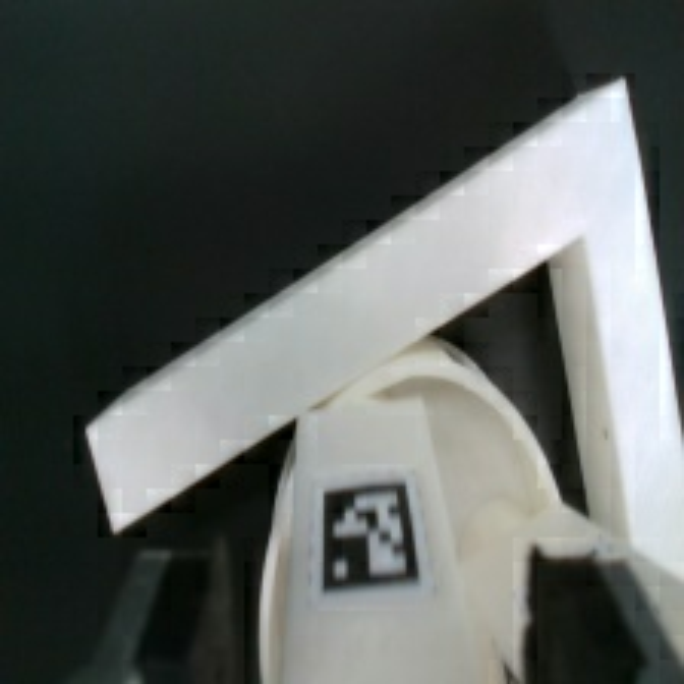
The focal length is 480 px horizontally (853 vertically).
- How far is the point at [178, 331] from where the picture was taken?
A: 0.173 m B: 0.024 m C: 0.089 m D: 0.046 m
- A: 0.173 m
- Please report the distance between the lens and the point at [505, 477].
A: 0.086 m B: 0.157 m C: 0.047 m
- B: 0.157 m
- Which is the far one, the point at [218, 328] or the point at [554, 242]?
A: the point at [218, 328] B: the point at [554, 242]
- A: the point at [218, 328]
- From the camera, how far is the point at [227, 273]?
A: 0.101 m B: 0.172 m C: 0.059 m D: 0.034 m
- B: 0.172 m
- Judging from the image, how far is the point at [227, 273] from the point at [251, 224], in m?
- 0.013 m
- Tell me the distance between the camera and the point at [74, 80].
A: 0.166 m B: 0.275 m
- A: 0.166 m
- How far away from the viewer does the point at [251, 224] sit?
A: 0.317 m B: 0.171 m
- B: 0.171 m
